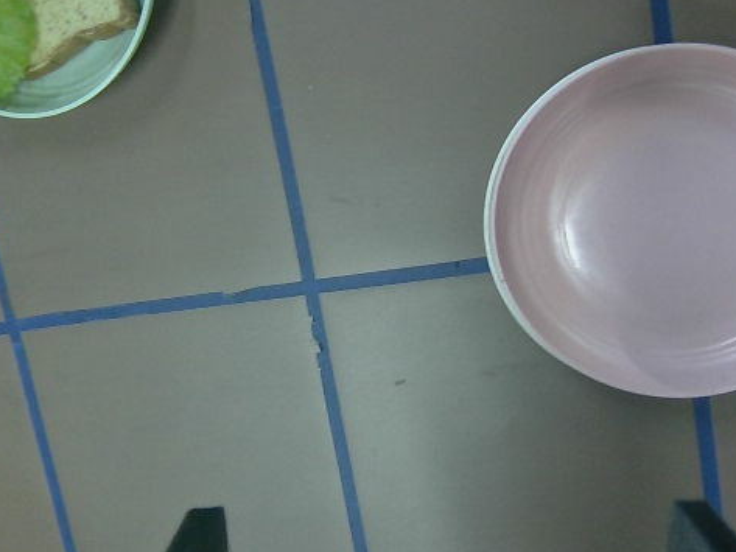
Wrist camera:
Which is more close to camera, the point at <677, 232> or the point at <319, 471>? point at <677, 232>
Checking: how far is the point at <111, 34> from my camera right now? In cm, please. 47.5
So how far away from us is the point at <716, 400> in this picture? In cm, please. 44.7
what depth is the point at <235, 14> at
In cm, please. 46.8
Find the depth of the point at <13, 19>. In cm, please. 47.0
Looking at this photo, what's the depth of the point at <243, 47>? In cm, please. 47.1
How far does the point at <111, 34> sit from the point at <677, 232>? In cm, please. 38.1
